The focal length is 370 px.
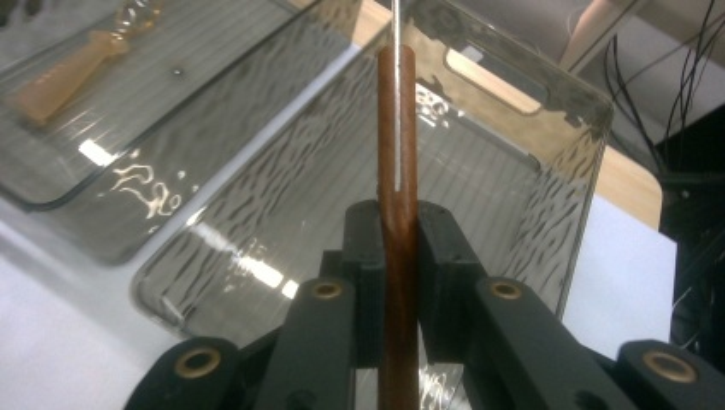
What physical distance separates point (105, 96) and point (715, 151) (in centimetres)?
183.9

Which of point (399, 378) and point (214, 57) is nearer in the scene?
point (399, 378)

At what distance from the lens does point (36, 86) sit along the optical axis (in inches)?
9.05

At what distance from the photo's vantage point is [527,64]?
263 millimetres

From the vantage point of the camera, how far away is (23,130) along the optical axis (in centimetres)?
22.2

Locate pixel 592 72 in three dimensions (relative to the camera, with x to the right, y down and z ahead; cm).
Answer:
(103.7, -59.8, 166.1)

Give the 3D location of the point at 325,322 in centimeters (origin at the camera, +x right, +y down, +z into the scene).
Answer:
(-0.6, 1.9, 5.9)

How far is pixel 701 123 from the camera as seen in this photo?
4.690 feet

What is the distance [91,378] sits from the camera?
178 millimetres

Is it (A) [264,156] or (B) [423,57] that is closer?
(A) [264,156]

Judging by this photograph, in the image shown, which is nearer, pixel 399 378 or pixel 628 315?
pixel 399 378

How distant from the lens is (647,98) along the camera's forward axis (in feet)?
5.323

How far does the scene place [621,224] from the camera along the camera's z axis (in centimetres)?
30.9

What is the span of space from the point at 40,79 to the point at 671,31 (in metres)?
1.628

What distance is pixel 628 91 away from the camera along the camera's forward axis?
164.3 cm

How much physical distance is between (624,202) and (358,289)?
352 mm

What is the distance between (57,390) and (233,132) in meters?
0.155

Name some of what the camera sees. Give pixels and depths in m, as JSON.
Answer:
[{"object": "bin", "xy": [549, 181], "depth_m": 0.274}, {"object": "wooden handle", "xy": [397, 171], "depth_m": 0.091}]
